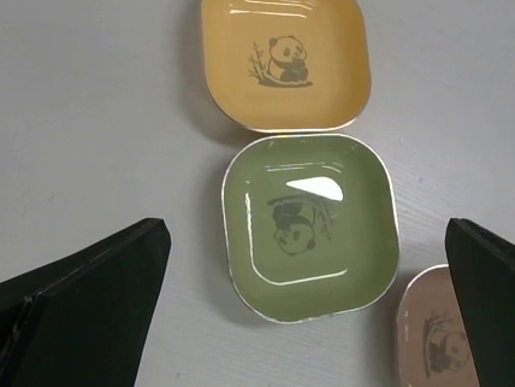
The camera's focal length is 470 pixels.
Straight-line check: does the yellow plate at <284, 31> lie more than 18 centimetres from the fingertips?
Yes
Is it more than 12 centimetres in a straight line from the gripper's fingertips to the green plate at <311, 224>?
Yes
